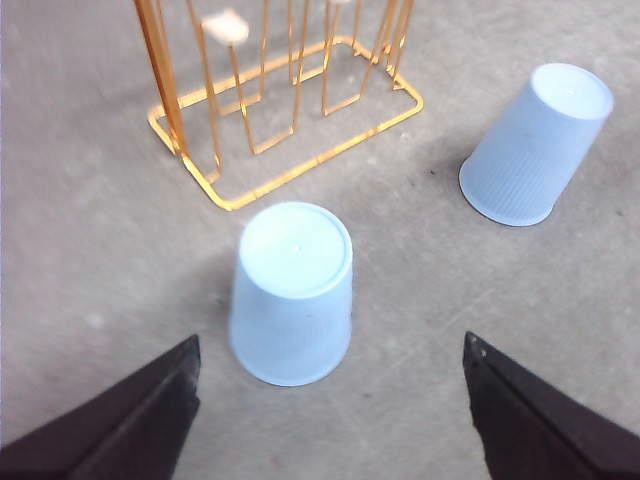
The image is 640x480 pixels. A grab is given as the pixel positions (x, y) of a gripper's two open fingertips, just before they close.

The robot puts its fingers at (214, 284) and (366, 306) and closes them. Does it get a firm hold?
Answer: Yes

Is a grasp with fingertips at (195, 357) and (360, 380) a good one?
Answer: No

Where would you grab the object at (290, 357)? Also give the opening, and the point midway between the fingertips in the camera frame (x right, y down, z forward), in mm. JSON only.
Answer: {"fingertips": [[217, 286], [364, 294]], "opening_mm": 80, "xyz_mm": [-22, 28, 247]}

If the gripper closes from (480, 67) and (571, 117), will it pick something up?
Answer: No

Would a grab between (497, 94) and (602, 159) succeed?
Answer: Yes

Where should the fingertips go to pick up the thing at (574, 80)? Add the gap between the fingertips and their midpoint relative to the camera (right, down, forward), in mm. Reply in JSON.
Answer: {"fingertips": [[496, 98], [603, 156]], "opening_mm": 86, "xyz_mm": [157, -82, 333]}

